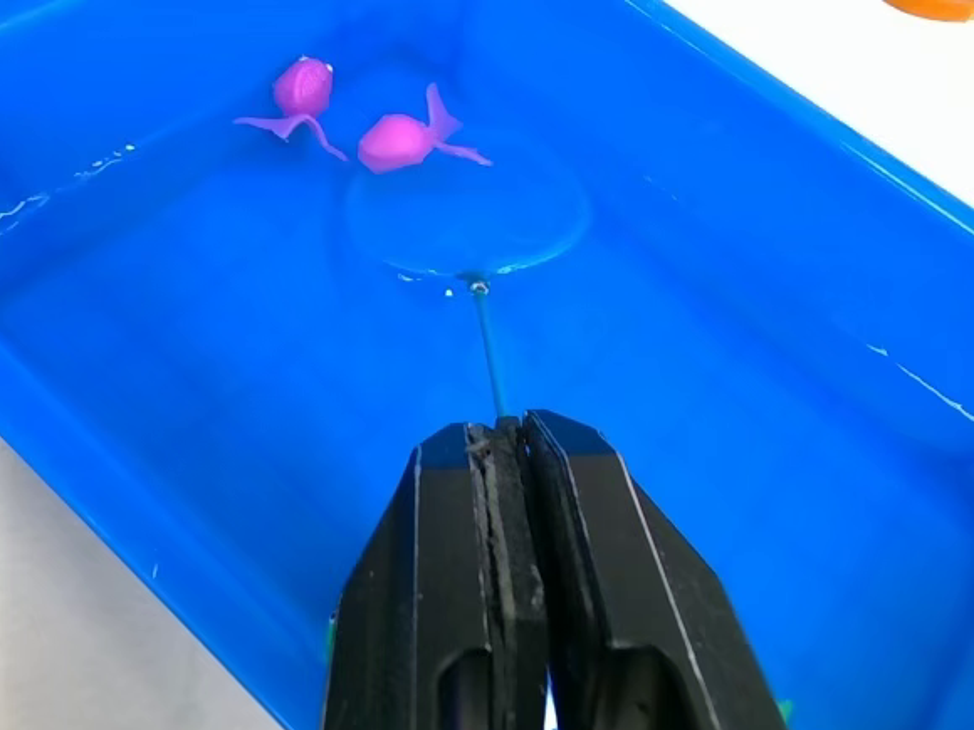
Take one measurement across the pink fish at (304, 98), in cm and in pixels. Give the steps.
True size ≈ 2.5 cm
Opposite edges: (293, 132), (319, 59)
Size in pixels = √((319 - 293)² + (132 - 59)²) = 77 px
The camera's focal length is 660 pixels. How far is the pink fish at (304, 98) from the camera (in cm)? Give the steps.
Distance from the camera = focal length · true size / size in pixels = 660 · 2.5 / 77 = 21.4 cm
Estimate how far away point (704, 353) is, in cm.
21.0
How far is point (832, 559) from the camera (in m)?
0.188
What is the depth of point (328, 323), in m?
0.190
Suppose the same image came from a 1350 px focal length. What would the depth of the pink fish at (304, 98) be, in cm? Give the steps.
Distance from the camera = focal length · true size / size in pixels = 1350 · 2.5 / 77 = 43.8 cm
